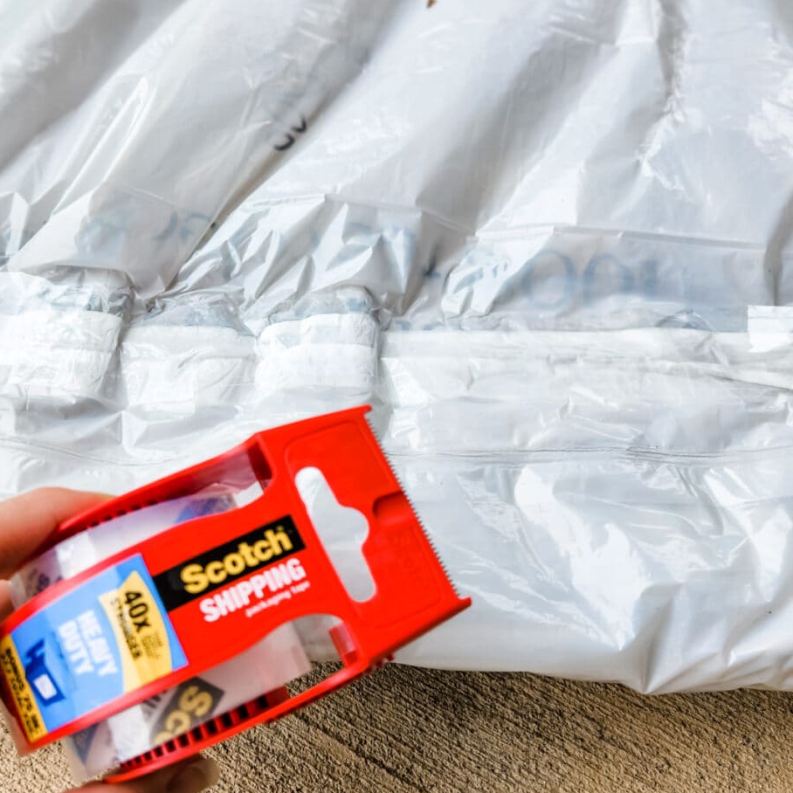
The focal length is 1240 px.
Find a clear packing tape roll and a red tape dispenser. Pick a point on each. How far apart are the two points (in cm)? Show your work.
Clear packing tape roll: at (176, 699), depth ≈ 26.7 cm
Red tape dispenser: at (210, 600), depth ≈ 26.5 cm
Offset in the image plane ≈ 2.3 cm
Depth offset = 26.7 - 26.5 = 0.2 cm
Total distance = √(offset in the image plane² + depth offset²) = √(2.3² + 0.2²) = 2.3 cm
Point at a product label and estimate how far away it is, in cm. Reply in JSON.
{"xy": [89, 648], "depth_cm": 26.4}
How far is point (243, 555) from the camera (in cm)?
26.7
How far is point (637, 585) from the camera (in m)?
0.383
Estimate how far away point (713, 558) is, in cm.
38.9
